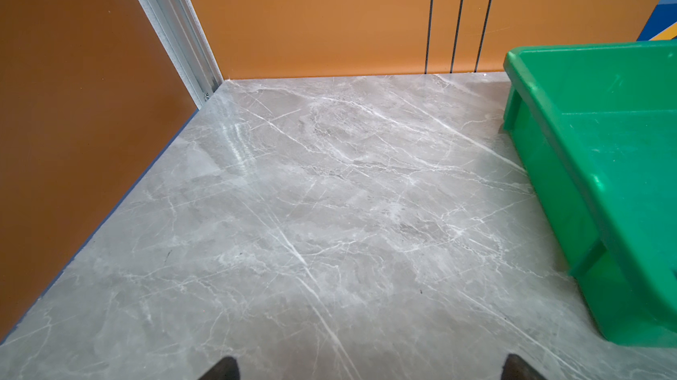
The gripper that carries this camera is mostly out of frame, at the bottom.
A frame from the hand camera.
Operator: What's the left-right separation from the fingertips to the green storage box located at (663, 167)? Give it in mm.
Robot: Right by 246 millimetres
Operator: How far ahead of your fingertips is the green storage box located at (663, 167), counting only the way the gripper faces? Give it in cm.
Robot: About 15.9 centimetres
